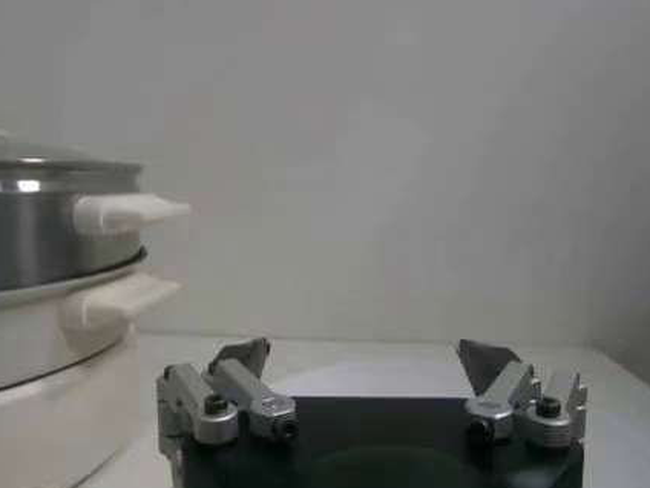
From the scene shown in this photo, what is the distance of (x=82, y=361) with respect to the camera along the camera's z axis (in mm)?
342

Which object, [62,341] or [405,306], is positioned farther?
[405,306]

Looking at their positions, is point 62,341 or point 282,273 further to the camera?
point 282,273

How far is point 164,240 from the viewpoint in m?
0.66

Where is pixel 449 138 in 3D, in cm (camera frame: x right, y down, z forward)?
(15.7, -13.2, 62.1)

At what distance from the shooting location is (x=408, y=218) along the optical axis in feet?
2.09

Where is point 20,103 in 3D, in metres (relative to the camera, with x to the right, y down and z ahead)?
(-0.390, -0.180, 0.648)

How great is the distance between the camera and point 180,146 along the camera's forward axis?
64.2 cm

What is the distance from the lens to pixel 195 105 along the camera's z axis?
0.64 m

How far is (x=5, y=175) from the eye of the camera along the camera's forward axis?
0.28m

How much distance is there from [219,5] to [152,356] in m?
0.43

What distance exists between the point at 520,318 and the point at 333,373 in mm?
302

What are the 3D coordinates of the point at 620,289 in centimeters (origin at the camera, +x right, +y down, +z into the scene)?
(38.5, 5.9, 63.9)

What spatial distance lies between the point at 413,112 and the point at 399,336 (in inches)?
11.32

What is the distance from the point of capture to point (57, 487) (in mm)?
330

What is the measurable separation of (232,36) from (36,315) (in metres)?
0.44

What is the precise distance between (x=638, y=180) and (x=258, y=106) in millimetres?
490

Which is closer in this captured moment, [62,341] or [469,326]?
[62,341]

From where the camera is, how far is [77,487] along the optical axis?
1.160 feet

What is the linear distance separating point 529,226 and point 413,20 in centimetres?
29.5

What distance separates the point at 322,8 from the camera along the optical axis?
0.61 m
